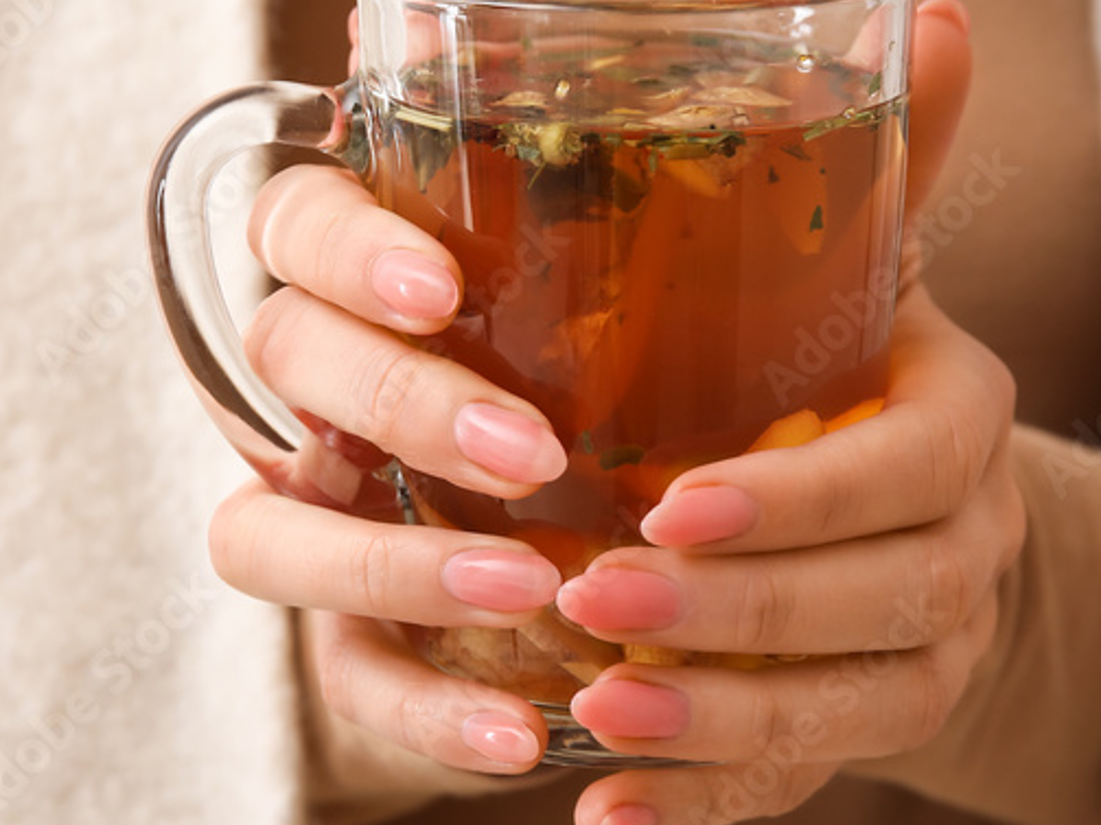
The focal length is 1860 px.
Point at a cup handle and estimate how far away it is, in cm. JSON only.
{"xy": [195, 259], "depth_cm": 27.7}
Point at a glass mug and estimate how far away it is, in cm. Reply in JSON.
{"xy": [596, 230], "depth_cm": 24.3}
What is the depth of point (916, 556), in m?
0.27
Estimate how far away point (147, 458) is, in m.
0.39
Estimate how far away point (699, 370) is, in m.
0.25
